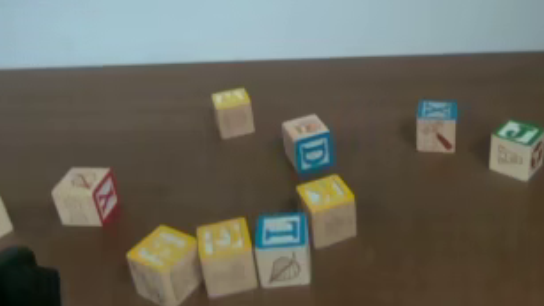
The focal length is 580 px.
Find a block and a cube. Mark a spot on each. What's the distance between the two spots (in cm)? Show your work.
Block: pixel (162, 259), depth ≈ 32.9 cm
Cube: pixel (326, 197), depth ≈ 37.0 cm
Gap across the image ≈ 9.8 cm
Depth gap = 37.0 − 32.9 = 4.1 cm
Distance = √(gap across the image² + depth gap²) = √(9.8² + 4.1²) = 10.6 cm
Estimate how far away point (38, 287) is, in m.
0.088
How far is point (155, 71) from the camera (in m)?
0.647
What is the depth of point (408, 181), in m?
0.430
